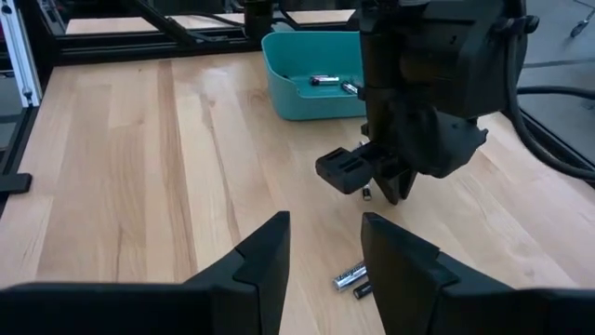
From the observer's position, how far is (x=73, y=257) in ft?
0.94

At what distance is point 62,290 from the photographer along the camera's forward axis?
0.111 feet

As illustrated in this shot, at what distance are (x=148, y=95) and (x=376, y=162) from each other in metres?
0.37

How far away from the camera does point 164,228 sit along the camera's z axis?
317mm

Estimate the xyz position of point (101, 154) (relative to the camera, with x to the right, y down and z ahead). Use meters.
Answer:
(-0.250, -0.018, 0.376)

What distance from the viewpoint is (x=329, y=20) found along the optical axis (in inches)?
27.97

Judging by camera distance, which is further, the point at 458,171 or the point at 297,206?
the point at 458,171

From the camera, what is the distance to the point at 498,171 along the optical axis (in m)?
0.43

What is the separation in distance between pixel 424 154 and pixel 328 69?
325 mm

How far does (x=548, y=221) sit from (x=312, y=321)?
1.067 feet

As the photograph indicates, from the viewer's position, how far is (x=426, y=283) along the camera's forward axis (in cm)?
6.3

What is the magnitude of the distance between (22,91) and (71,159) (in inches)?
6.13

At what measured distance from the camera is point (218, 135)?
42.1 cm

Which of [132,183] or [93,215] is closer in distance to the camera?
[93,215]

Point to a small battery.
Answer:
(366, 193)

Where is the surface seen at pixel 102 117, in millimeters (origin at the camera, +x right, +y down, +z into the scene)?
(-279, -73, 421)

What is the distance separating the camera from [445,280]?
60mm

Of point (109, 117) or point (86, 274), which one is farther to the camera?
point (109, 117)
